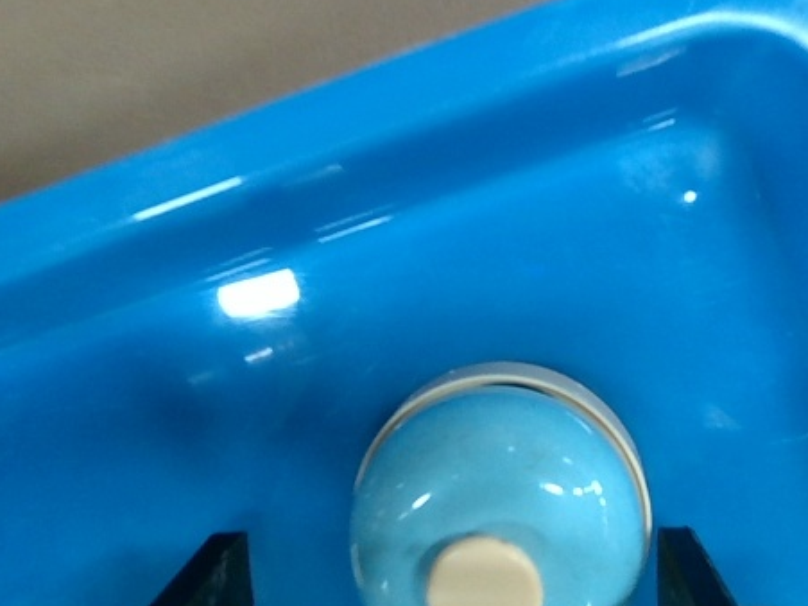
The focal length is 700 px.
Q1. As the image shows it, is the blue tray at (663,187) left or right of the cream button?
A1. Right

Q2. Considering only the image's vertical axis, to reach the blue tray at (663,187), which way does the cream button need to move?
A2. Up

